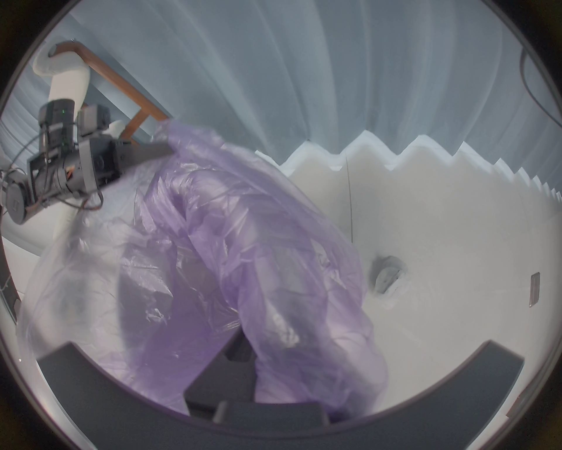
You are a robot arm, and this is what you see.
Of the spot at x=335, y=159 and the spot at x=416, y=213, the one farther from the camera is the spot at x=335, y=159.
Of the spot at x=312, y=91 and the spot at x=331, y=123, the one sitting further away is the spot at x=331, y=123.
When the spot at x=345, y=148 and the spot at x=380, y=101 are compared by camera distance, the farther is the spot at x=345, y=148.
The camera sees the spot at x=413, y=195 at a depth of 32.9 cm.
